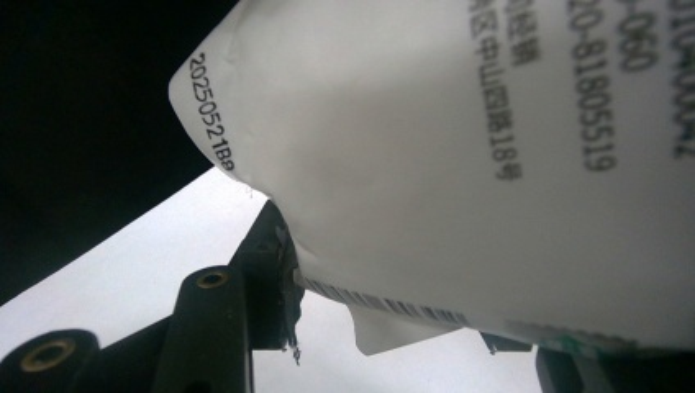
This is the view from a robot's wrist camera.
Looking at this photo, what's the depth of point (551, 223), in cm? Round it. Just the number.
5
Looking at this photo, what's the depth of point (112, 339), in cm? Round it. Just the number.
23
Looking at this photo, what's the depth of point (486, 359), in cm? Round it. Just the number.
16
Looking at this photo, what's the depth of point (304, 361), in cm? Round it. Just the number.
18
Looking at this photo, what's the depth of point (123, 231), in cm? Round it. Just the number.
35
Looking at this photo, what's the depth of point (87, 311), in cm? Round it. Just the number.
26
